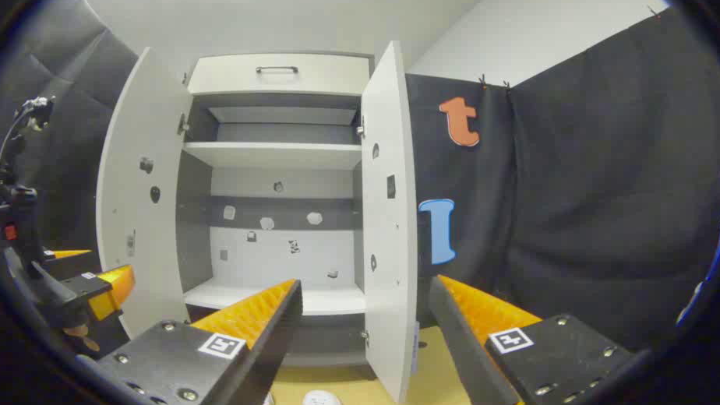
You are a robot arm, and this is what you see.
Prompt: What's the z-distance of pixel (436, 146) from the camera? (Unit: centimetres) Answer in JSON.
Response: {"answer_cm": 103.6}

Prompt: What's the z-distance of pixel (573, 193) from the camera? (Unit: centimetres) Answer in JSON.
Response: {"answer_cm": 73.0}

Prompt: What's the z-distance of pixel (200, 22) from the camera? (Unit: centimetres) Answer in JSON.
Response: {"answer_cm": 120.2}

Prompt: What's the z-distance of pixel (291, 314) from the camera? (Unit: centimetres) Answer in JSON.
Response: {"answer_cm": 12.9}

Prompt: What's the z-distance of pixel (495, 336) from the camera? (Unit: centimetres) Answer in JSON.
Response: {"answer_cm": 7.2}

